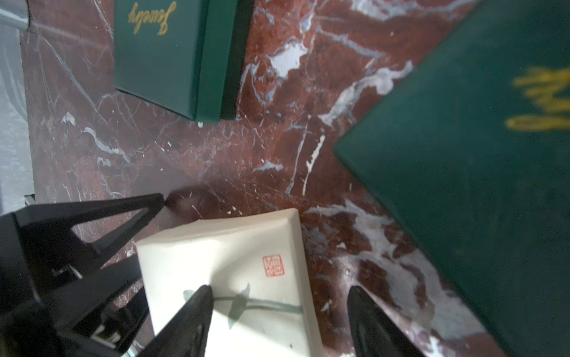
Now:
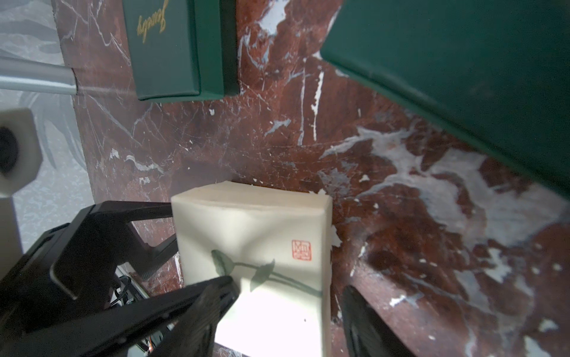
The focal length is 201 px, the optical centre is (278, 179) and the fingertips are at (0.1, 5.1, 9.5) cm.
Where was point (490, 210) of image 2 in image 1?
[439, 307]
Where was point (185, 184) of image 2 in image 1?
[154, 185]
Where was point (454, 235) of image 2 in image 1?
[407, 318]
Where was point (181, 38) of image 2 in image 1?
[183, 55]
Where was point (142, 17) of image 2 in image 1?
[137, 6]
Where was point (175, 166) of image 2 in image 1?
[145, 161]
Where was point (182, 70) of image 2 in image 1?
[179, 86]
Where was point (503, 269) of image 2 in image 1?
[438, 355]
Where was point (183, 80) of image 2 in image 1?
[179, 97]
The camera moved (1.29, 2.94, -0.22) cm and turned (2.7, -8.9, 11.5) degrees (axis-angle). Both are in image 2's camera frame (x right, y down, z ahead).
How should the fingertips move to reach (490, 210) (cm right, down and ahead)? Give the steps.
Same point in image 1: (439, 307)
Lens distortion: small, but non-square pixels can throw off triangulation
Depth by eye ≈ 7.6 cm
Right of the camera = (x - centre x) · depth / focal length = (490 - 278) · 7.6 / 201 = 8.0 cm
Down from the camera = (y - centre y) · depth / focal length = (210 - 179) · 7.6 / 201 = 1.2 cm
Offset = (right, down, depth) - fingertips = (8.0, 1.2, 7.6) - (0.1, 5.1, 9.5) = (7.9, -3.9, -1.9) cm
Between the fingers? no
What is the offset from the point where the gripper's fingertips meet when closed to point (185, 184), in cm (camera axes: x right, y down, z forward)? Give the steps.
Same point in image 1: (154, 185)
Lens distortion: small
With the camera's turn undone = (154, 185) rotated by (-2.7, 8.9, -11.5) degrees = (197, 214)
Disparity in y = 214 - 184 = 30 px
Pixels from centre = 214 - 179 = 35 px
Depth = (focal length · move down - pixels from centre · move ahead) / disparity = (201 · 2.94 - 35 · (-0.22)) / 30 = (590.94 - (-7.7)) / 30 = 598.64 / 30 = 20.0 cm
Right of the camera = (x - centre x) · depth / focal length = (185 - 278) · 20.0 / 201 = -9.3 cm
Down from the camera = (y - centre y) · depth / focal length = (184 - 179) · 20.0 / 201 = 0.5 cm
Offset = (right, down, depth) - fingertips = (-9.3, 0.5, 20.0) - (0.1, 5.1, 9.5) = (-9.4, -4.6, 10.5) cm
Between the fingers? no
